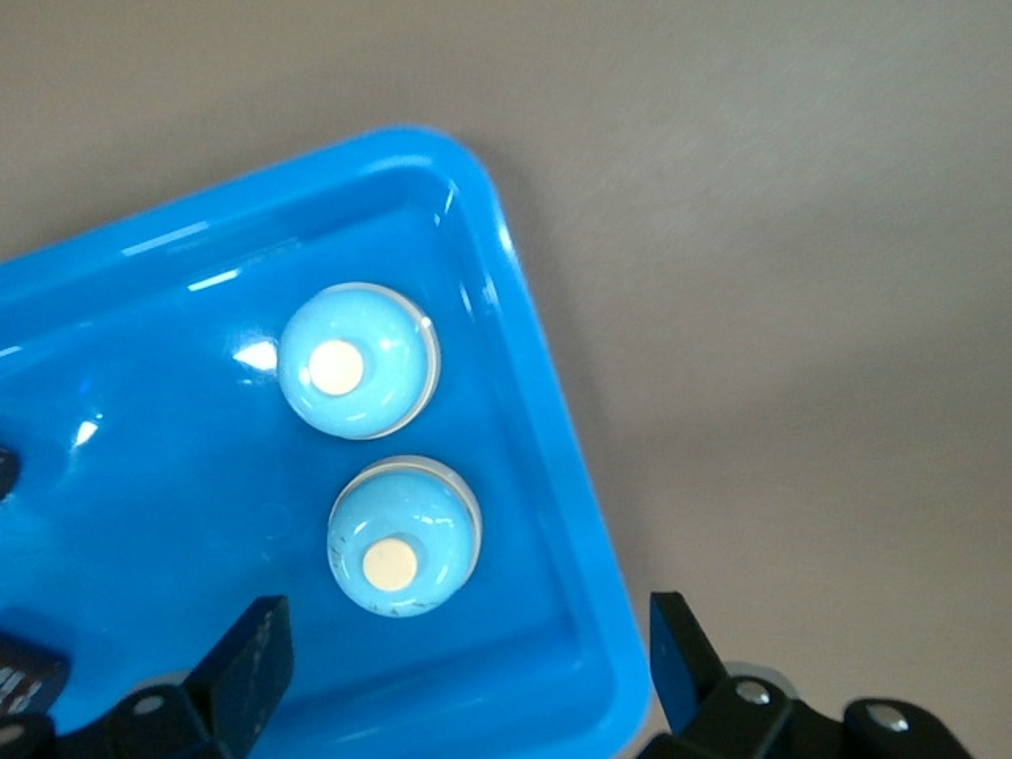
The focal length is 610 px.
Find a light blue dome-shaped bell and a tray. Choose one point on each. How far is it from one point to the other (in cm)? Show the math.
Light blue dome-shaped bell: at (359, 348), depth ≈ 22.4 cm
Tray: at (174, 497), depth ≈ 27.0 cm
Offset in the image plane ≈ 11.3 cm
Depth offset = 27.0 - 22.4 = 4.6 cm
Distance = √(offset in the image plane² + depth offset²) = √(11.3² + 4.6²) = 12.2 cm
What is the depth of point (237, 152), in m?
0.257
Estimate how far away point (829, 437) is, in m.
0.261
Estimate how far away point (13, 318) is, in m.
0.245
